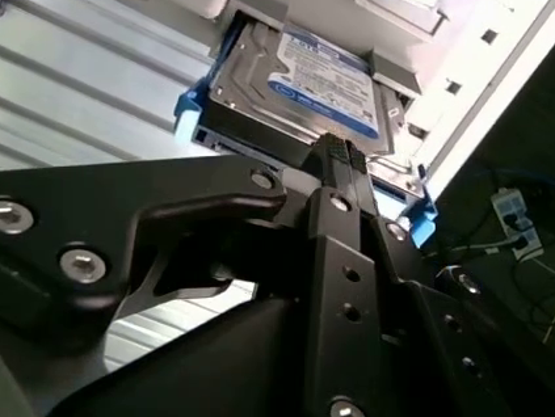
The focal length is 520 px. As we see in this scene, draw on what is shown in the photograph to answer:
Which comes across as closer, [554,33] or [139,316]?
[554,33]

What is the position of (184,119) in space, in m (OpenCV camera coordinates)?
(-0.035, -0.034, 0.201)

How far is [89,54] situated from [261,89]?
190mm

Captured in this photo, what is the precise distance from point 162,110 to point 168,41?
0.170 feet

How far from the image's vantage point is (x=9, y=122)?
0.40 meters

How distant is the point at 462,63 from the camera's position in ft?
1.12

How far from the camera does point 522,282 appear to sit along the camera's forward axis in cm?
144.5

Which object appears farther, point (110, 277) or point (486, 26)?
point (486, 26)

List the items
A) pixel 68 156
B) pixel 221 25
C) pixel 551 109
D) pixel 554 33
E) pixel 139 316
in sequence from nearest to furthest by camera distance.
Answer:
pixel 221 25
pixel 554 33
pixel 68 156
pixel 139 316
pixel 551 109

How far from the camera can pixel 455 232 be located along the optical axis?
55.04 inches

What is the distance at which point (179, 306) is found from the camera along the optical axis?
0.49m

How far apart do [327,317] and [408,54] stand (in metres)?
0.29

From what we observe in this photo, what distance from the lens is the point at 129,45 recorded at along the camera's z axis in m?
0.36

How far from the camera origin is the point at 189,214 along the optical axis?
0.10 m

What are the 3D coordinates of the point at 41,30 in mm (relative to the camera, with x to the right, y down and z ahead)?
(-160, -121, 357)

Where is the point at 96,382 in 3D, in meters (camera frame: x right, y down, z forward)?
(-0.022, 0.022, 0.065)

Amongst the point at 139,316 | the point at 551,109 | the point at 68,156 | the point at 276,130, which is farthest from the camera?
the point at 551,109

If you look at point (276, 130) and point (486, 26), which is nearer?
point (276, 130)

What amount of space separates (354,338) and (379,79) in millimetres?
252

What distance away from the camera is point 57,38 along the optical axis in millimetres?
359

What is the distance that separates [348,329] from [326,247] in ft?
0.07

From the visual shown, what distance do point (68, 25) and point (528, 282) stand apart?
4.677 feet

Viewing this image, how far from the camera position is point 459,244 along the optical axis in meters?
1.42
